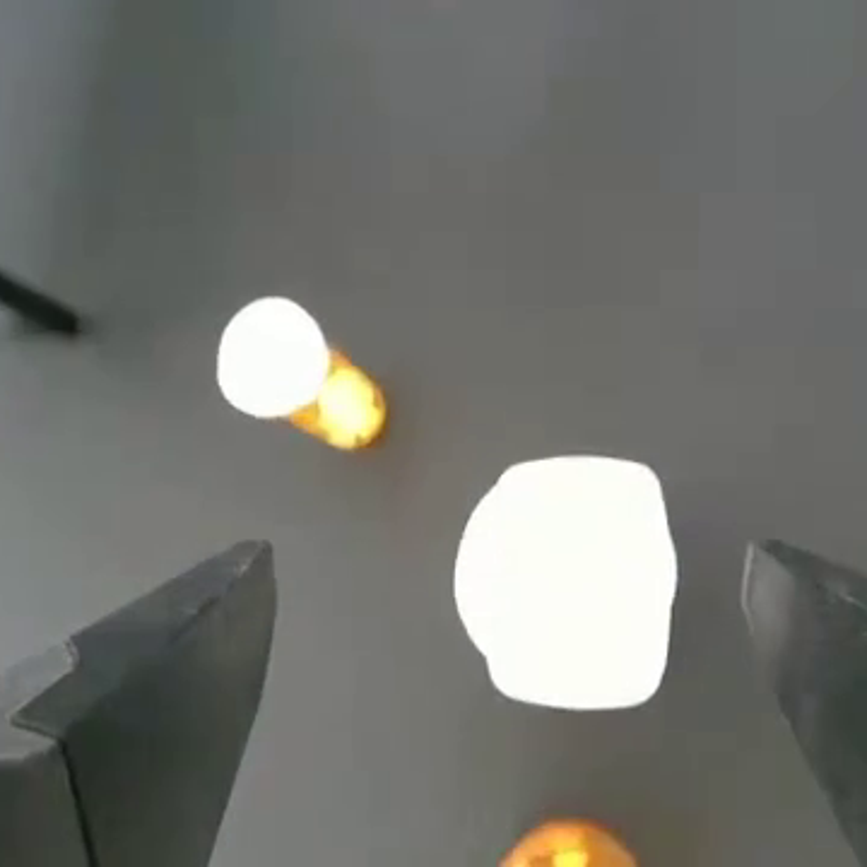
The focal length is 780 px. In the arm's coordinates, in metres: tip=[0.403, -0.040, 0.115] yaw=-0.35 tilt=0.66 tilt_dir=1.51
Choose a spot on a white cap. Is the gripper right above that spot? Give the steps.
White cap: pixel (270, 369)
Spot straight below the gripper: (534, 599)
Gap right in the picture ≈ -0.067 m
Gap up in the picture ≈ 0.060 m
Picture right, in the arm's axes = (cos(yaw), sin(yaw)) = (cos(-0.35), sin(-0.35)) = (0.939, -0.343)
Picture up, in the arm's axes = (-sin(yaw), cos(yaw)) = (0.343, 0.939)
Move = gap right · picture right + gap up · picture up = -0.067 · (0.939, -0.343) + 0.060 · (0.343, 0.939) = (-0.042, 0.079) m
Goal = tip + move = (0.403, -0.040) + (-0.042, 0.079) = (0.361, 0.039) m
Length of the move = √((-0.042)² + 0.079²) = 0.089 m
Lined up (within 0.02 m)? 0.089 ≥ 0.02, so no
